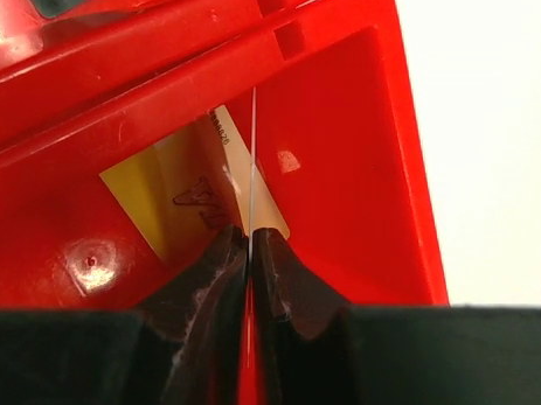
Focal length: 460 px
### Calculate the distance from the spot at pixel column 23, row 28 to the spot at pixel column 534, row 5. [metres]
0.300

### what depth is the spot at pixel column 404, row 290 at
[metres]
0.160

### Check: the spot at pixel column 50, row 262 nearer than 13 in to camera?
Yes

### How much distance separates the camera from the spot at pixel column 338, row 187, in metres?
0.156

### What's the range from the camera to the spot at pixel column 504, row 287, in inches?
13.7

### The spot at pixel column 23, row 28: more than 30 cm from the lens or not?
No

